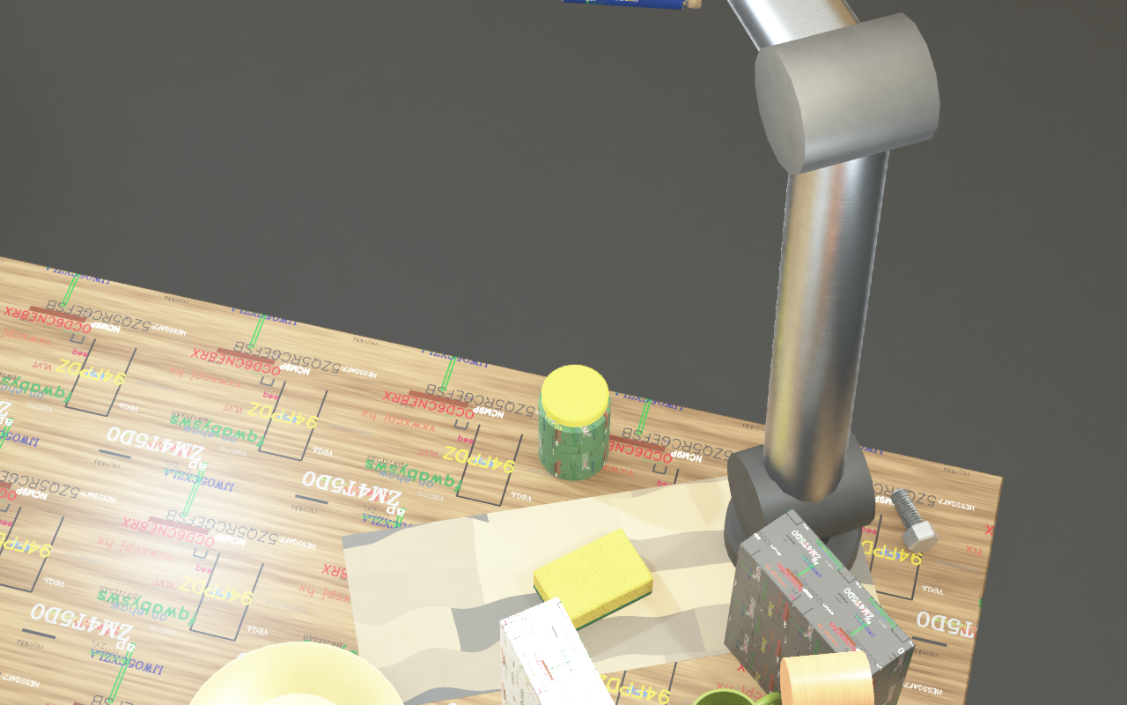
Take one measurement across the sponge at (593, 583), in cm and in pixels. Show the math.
True size: about 7.5 cm
Edges: (576, 549), (609, 614)
Size in pixels = sqrt((609 - 576)^2 + (614 - 549)^2) = 73 px
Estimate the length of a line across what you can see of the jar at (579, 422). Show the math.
True size: about 7.2 cm
Edges: (539, 421), (609, 424)
Size in pixels = sqrt((609 - 539)^2 + (424 - 421)^2) = 70 px
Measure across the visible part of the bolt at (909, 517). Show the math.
True size: about 7.1 cm
Edges: (895, 491), (927, 549)
Size in pixels = sqrt((927 - 895)^2 + (549 - 491)^2) = 66 px
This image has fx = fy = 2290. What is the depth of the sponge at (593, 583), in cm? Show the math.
Depth = focal length * true size / size in pixels = 2290 * 7.5 / 73 = 235.3 cm
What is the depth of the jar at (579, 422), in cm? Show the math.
Depth = focal length * true size / size in pixels = 2290 * 7.2 / 70 = 235.5 cm
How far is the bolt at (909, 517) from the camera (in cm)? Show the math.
Depth = focal length * true size / size in pixels = 2290 * 7.1 / 66 = 246.3 cm
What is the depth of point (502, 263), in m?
3.46
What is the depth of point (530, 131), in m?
3.60
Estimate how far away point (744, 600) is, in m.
2.21
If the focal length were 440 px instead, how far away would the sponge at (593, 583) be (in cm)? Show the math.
Depth = focal length * true size / size in pixels = 440 * 7.5 / 73 = 45.2 cm
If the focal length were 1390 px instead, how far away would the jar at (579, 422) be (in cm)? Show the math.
Depth = focal length * true size / size in pixels = 1390 * 7.2 / 70 = 143.0 cm
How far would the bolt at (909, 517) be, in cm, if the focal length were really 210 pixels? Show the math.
Depth = focal length * true size / size in pixels = 210 * 7.1 / 66 = 22.6 cm
